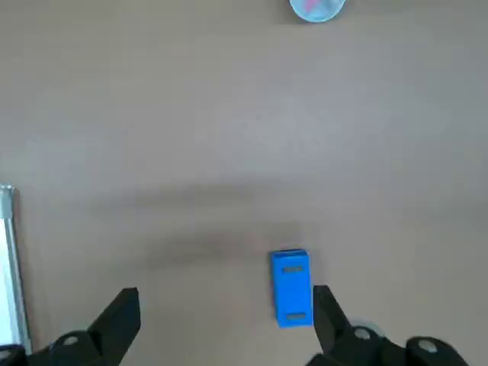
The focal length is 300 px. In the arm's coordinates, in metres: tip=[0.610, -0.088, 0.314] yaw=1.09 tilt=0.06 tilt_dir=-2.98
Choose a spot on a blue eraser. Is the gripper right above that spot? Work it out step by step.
Blue eraser: at (290, 264)
Where the gripper would land: (247, 206)
Gap right in the image ~ 0.063 m
Gap up in the image ~ -0.082 m
Image right, in the arm's axes = (cos(yaw), sin(yaw)) = (cos(1.09), sin(1.09)) = (0.462, 0.887)
Image up, in the arm's axes = (-sin(yaw), cos(yaw)) = (-0.887, 0.462)
Move = gap right * image right + gap up * image up = 0.063 * (0.462, 0.887) + (-0.082) * (-0.887, 0.462) = (0.102, 0.018) m
Target = tip + move = (0.610, -0.088) + (0.102, 0.018) = (0.712, -0.070) m
Distance to move = sqrt(0.102**2 + 0.018**2) = 0.104 m
Lined up (within 0.02 m)? 0.104 >= 0.02, so no
